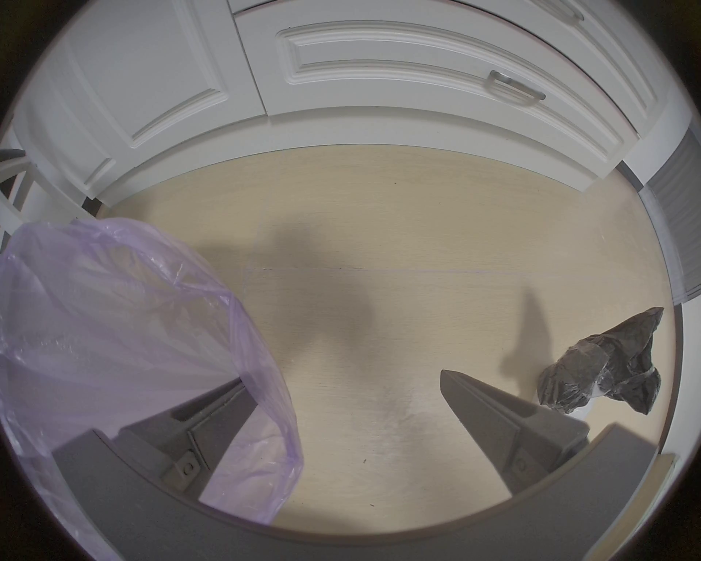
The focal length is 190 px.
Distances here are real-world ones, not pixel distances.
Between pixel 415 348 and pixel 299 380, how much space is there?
13.9 centimetres

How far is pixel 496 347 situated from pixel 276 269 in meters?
0.30

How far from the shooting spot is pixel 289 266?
0.24 m

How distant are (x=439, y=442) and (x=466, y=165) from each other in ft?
1.46

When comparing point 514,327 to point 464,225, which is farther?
point 464,225

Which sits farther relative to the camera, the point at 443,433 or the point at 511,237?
the point at 511,237

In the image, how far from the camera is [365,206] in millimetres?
268

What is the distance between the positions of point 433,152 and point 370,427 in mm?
449

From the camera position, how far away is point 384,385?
193 mm

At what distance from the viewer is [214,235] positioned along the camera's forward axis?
0.27m

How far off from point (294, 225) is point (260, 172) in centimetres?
15.9

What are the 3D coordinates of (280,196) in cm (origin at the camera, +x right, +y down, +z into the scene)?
(-11.3, -13.8, 28.4)

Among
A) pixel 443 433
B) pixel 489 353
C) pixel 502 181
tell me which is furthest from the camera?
pixel 502 181

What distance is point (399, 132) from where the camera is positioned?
0.28 metres

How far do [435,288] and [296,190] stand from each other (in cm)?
25.8

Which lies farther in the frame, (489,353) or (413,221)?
(413,221)

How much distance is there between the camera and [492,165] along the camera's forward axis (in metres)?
0.29

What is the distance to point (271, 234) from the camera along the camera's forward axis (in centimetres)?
26.2

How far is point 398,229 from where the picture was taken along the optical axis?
253mm

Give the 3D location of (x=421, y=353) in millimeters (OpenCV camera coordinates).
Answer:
(82, 83, 202)

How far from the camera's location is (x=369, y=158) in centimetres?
30.2

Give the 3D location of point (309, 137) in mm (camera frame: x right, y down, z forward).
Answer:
(-77, -268, 299)

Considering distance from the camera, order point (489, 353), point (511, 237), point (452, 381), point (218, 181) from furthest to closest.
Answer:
point (218, 181) → point (511, 237) → point (489, 353) → point (452, 381)
